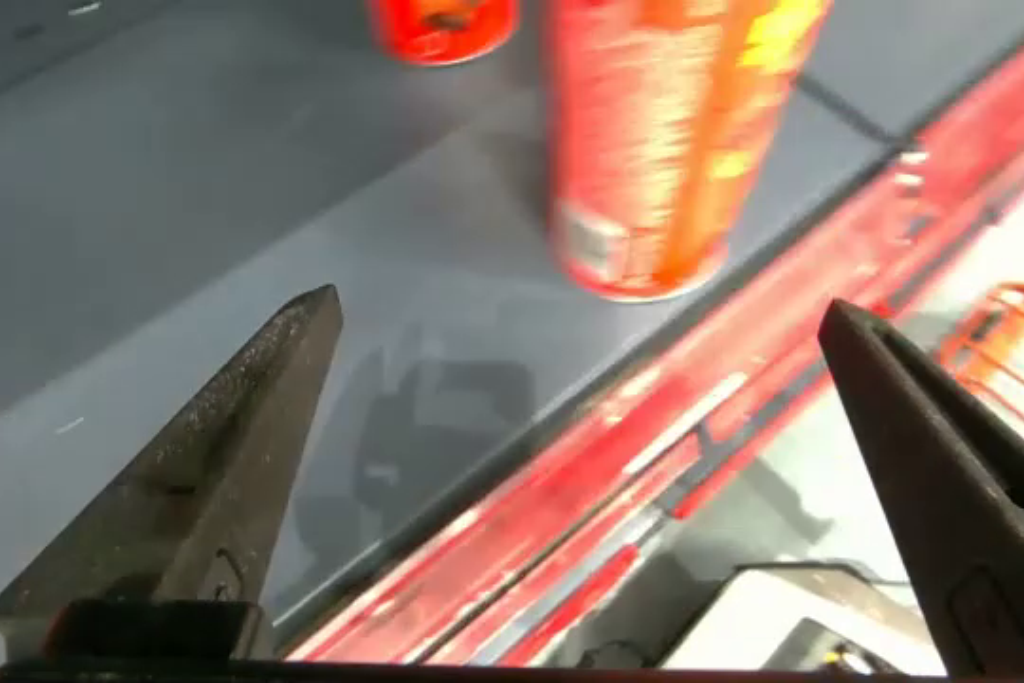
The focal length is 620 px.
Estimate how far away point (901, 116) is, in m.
0.273
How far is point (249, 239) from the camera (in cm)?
24.0
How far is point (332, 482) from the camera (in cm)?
20.1
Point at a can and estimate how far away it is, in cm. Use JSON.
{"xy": [437, 31], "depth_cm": 26.8}
